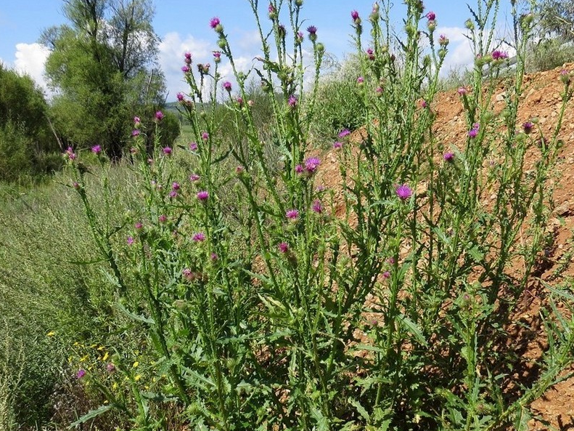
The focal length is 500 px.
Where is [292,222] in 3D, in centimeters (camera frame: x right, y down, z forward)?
(2, 2, 150)

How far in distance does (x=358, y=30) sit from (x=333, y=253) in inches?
35.9

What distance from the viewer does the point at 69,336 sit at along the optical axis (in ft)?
11.6

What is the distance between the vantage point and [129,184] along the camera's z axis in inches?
191

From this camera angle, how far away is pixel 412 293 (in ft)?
6.32

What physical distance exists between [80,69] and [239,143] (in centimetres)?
2050

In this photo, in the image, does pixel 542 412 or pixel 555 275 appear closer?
pixel 542 412

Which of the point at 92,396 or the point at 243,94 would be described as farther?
the point at 92,396

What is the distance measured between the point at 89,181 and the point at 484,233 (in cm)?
601

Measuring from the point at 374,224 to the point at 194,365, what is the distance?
2.72 ft

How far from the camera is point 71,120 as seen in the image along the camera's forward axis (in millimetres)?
20104

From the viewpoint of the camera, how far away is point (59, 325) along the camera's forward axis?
11.8ft

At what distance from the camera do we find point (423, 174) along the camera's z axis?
2.19 meters

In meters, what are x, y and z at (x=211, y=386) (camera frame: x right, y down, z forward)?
(-0.25, 0.56, 1.63)

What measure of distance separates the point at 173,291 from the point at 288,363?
1.78 feet

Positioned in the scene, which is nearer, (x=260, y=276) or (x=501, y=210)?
(x=260, y=276)

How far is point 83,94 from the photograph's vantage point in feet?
66.0

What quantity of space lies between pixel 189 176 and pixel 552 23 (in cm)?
702

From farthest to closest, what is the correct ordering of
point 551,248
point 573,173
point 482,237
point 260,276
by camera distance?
point 573,173 → point 551,248 → point 482,237 → point 260,276

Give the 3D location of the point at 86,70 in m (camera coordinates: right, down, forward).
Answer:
(-7.63, -5.48, 20.08)

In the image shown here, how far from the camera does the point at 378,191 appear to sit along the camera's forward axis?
70.2 inches

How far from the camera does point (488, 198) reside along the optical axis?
133 inches

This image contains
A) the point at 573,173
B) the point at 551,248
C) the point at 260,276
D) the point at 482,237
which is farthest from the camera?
the point at 573,173
